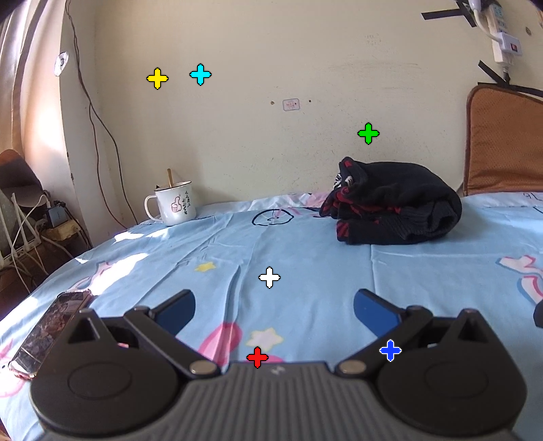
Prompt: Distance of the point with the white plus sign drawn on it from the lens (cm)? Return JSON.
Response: {"value_cm": 28.1}

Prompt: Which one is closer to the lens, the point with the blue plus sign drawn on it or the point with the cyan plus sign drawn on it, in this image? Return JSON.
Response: {"value": "point with the blue plus sign drawn on it"}

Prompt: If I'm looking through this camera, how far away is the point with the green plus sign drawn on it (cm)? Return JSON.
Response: {"value_cm": 46.7}

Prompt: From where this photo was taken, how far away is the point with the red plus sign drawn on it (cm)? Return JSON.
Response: {"value_cm": 17.3}

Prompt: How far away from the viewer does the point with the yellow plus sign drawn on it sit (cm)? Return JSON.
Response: {"value_cm": 51.6}

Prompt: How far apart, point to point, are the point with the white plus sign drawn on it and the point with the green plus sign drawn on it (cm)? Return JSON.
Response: {"value_cm": 37.1}

